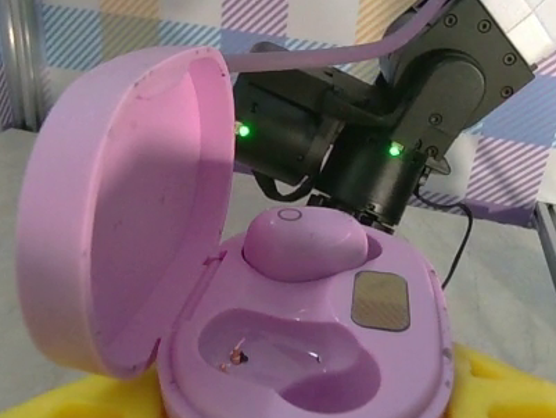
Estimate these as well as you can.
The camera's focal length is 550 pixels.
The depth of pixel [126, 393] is 7.4 cm.
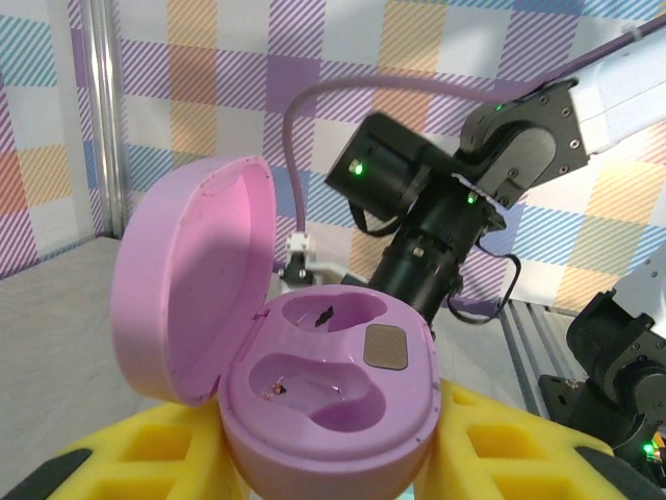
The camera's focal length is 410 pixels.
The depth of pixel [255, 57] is 65.7 cm.
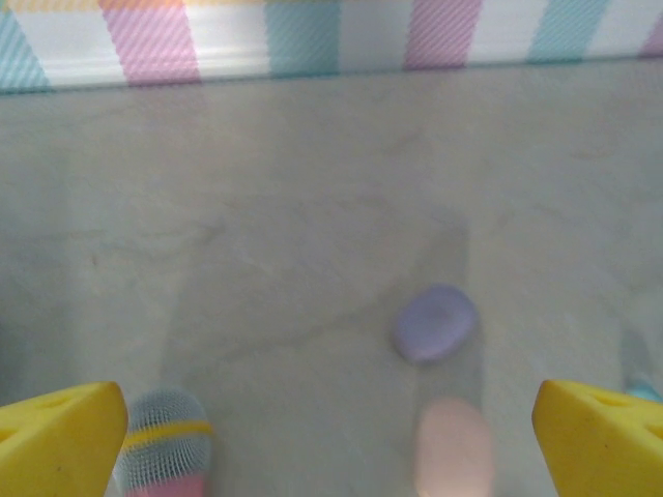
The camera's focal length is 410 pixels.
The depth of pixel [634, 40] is 56.3 cm.
